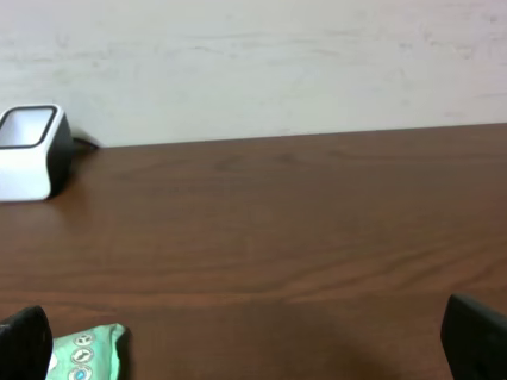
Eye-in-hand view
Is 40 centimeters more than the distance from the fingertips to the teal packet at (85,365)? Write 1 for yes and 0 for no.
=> 1
